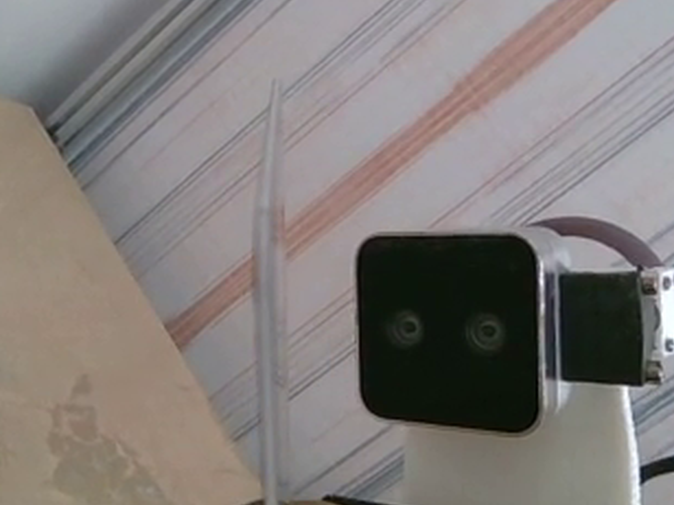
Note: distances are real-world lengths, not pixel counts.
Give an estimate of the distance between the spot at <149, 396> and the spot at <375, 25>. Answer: approx. 40.1 cm
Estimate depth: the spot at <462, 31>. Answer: approx. 78.0 cm
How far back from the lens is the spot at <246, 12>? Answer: approx. 85.0 cm
